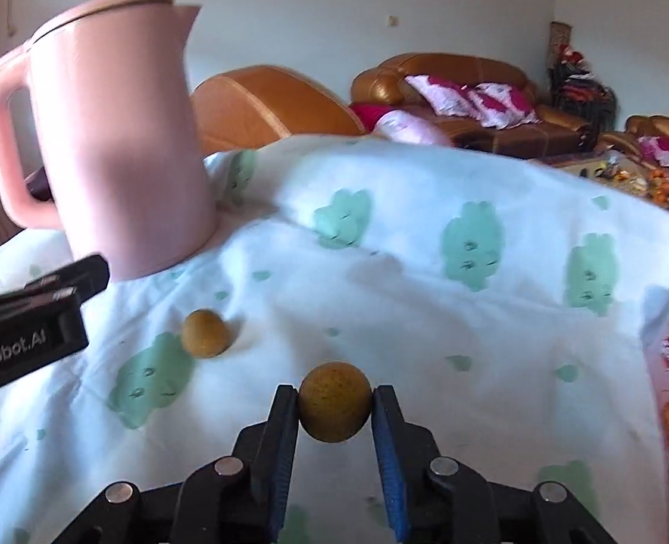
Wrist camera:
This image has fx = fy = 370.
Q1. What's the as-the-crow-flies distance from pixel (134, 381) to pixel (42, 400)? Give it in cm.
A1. Around 6.8 cm, point to point.

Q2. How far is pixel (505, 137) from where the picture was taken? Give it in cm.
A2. About 203.3 cm.

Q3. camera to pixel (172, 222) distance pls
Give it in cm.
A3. Roughly 25.9 cm from the viewpoint.

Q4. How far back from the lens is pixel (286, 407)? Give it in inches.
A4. It's 4.1 in away.

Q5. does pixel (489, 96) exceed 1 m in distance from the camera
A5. Yes.

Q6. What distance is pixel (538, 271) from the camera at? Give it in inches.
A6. I'd say 8.7 in.

